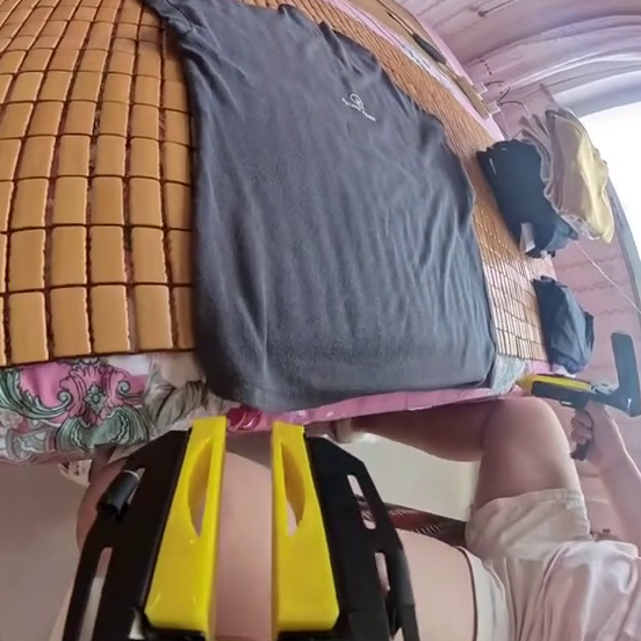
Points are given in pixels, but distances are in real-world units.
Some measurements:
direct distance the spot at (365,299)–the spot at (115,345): 23 cm
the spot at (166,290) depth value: 20 cm
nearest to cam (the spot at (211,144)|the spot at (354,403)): the spot at (211,144)
